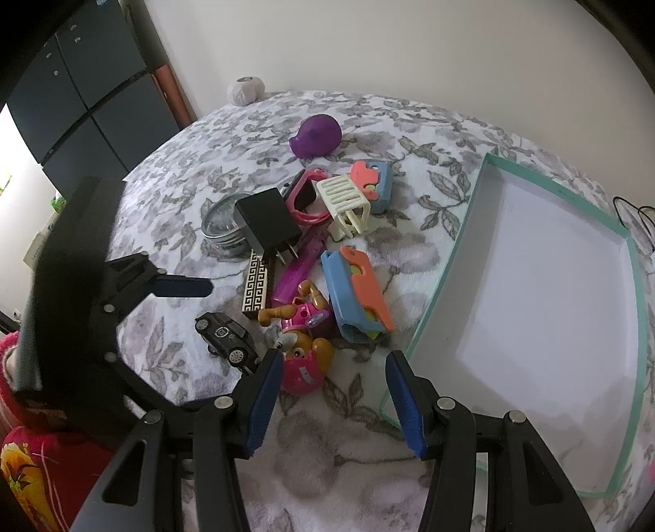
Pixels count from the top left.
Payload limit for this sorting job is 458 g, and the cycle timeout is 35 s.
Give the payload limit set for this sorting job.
458 g
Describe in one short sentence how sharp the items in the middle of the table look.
The items in the middle of the table look reasonably sharp and easy to make out.
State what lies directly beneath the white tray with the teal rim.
A floral tablecloth
Compared with the teal-rimmed white tray near (539, 307), is the purple toy near (317, 135) farther from the camera? Write 1 for yes and 0 for no.
1
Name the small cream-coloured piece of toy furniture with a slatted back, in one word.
Chair
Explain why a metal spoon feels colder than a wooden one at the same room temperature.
Metal conducts heat away from your hand faster than wood does.
Need the farther of the blue-and-orange toy near (356, 295) and the black charger near (268, 223) from the camera.
the black charger
